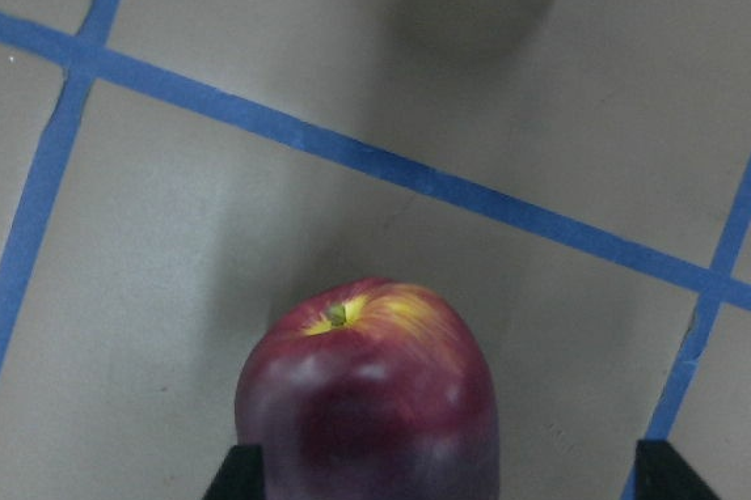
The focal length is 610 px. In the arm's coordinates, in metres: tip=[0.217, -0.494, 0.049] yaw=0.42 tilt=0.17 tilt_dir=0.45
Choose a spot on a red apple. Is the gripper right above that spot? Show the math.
Red apple: pixel (366, 402)
Going straight down, the gripper lands at: (445, 455)
Gap right in the image ≈ -0.021 m
Gap up in the image ≈ 0.016 m
Image right, in the arm's axes = (cos(yaw), sin(yaw)) = (cos(0.42), sin(0.42)) = (0.913, 0.408)
Image up, in the arm's axes = (-sin(yaw), cos(yaw)) = (-0.408, 0.913)
Move = gap right · image right + gap up · image up = -0.021 · (0.913, 0.408) + 0.016 · (-0.408, 0.913) = (-0.026, 0.006) m
New position = tip + move = (0.217, -0.494) + (-0.026, 0.006) = (0.191, -0.488) m
Length of the move = √((-0.026)² + 0.006²) = 0.027 m
Lined up (within 0.02 m)? 0.027 ≥ 0.02, so no
